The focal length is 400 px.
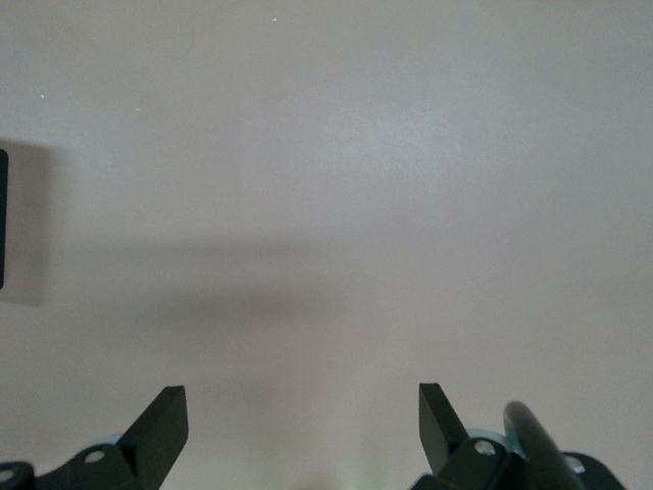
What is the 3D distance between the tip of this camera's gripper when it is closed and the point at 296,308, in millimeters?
471

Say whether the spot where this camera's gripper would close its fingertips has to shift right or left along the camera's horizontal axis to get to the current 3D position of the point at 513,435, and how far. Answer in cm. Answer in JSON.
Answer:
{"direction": "right", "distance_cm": 12.5}

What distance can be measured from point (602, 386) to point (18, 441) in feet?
3.24

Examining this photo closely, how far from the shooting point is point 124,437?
117mm

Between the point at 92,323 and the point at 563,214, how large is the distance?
2.521 feet

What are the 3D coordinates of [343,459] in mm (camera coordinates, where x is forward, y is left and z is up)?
(672, -24, -365)

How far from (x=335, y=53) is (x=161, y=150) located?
0.30m

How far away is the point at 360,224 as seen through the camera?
2.000 ft

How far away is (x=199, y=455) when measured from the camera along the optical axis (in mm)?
672

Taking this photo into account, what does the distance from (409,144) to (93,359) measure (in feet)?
2.02

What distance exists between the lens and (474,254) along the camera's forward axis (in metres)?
0.61

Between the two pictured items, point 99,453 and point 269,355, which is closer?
point 99,453

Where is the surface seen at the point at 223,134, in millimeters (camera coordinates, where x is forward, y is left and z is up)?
(591, 158, 169)

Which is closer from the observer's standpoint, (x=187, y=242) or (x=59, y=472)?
(x=59, y=472)

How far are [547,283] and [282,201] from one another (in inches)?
17.18

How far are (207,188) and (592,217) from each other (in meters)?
0.59

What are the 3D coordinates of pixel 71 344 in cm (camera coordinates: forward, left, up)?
(64.4, 42.4, -16.1)

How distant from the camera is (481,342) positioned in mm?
637

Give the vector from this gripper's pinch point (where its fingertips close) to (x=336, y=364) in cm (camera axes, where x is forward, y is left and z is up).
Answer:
(48.1, -2.2, -13.3)

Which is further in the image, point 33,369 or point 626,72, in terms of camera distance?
point 33,369

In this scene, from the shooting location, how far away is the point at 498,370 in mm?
644

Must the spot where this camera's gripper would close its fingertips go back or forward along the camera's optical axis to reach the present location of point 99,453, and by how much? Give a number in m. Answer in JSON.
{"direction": "back", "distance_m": 0.056}

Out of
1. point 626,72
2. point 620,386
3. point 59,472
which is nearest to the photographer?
point 59,472

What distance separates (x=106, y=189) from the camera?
0.60m

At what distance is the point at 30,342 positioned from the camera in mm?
644

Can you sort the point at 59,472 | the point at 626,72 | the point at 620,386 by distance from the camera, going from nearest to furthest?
the point at 59,472, the point at 626,72, the point at 620,386

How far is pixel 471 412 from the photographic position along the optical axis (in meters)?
0.66
